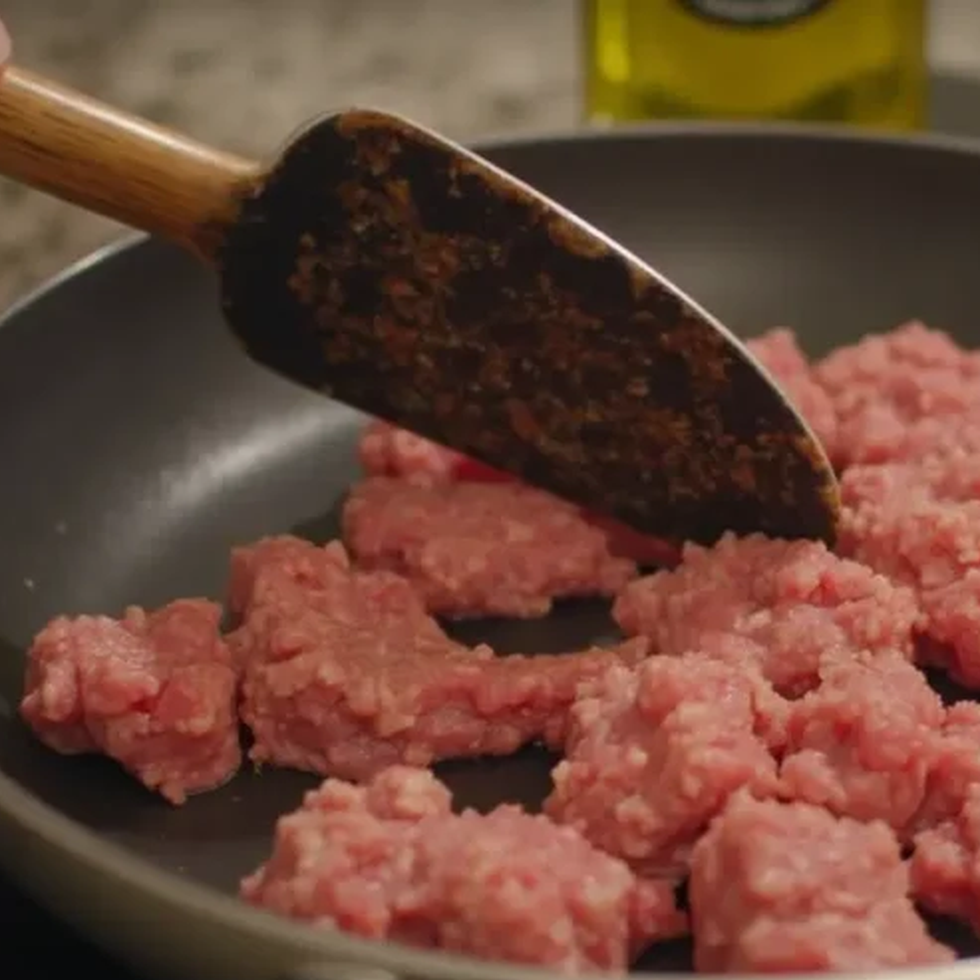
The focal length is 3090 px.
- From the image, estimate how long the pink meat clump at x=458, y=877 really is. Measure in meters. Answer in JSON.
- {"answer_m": 0.063}
